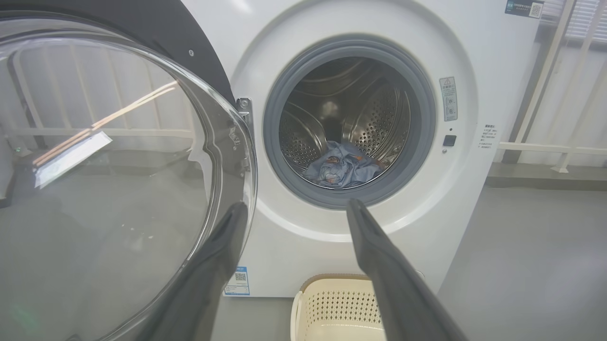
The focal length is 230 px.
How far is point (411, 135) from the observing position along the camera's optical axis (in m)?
0.473

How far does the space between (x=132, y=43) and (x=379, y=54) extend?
349 millimetres

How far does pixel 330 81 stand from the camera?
721mm

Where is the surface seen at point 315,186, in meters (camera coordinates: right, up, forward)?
(0.029, -0.012, 0.583)

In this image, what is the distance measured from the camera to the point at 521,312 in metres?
0.614

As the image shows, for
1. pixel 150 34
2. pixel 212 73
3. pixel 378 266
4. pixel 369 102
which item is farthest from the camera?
pixel 369 102

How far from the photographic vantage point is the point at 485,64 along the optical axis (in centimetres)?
37.7

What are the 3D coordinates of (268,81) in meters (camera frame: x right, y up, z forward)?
(-0.062, 0.177, 0.406)

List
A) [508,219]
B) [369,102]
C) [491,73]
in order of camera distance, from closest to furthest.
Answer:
[491,73]
[369,102]
[508,219]

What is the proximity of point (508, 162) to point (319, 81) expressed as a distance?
1.482m

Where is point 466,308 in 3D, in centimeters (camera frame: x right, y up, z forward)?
(45.6, -35.6, 62.9)

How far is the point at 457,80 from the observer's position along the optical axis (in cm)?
40.4

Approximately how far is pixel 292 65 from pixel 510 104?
0.400 metres

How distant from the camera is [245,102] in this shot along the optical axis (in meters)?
0.414

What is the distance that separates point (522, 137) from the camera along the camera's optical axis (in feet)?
4.423

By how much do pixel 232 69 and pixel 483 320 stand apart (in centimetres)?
84.8

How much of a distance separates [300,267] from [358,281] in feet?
0.461

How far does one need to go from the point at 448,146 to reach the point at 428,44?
196 millimetres

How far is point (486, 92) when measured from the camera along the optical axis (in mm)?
397

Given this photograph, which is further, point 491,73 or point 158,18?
point 491,73

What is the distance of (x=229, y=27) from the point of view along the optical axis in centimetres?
35.5

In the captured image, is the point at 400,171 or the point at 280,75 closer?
the point at 280,75
